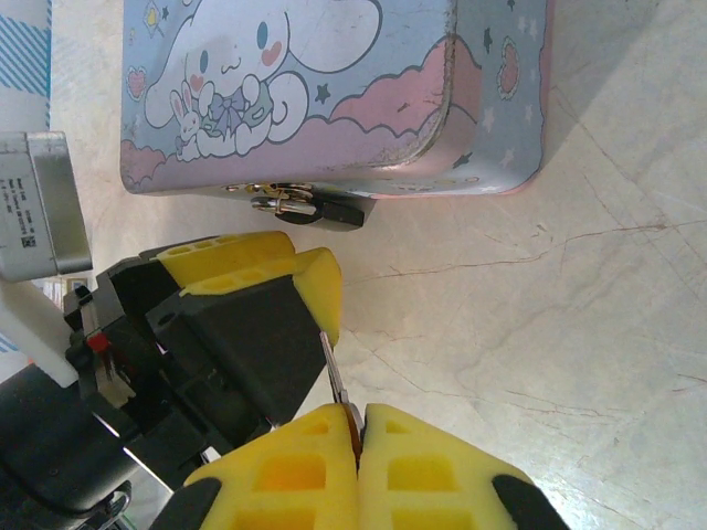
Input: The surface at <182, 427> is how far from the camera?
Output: Looking through the camera, the surface at <182, 427> is about 13.6 centimetres away.
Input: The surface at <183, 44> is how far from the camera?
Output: Looking through the camera, the surface at <183, 44> is about 16.2 centimetres away.
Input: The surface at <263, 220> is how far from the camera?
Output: Looking through the camera, the surface at <263, 220> is about 25.6 centimetres away.
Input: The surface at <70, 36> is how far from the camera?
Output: Looking through the camera, the surface at <70, 36> is about 47.8 centimetres away.
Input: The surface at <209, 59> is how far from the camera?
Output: Looking through the camera, the surface at <209, 59> is about 15.0 centimetres away.
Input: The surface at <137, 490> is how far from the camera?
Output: Looking through the camera, the surface at <137, 490> is about 37.8 centimetres away.
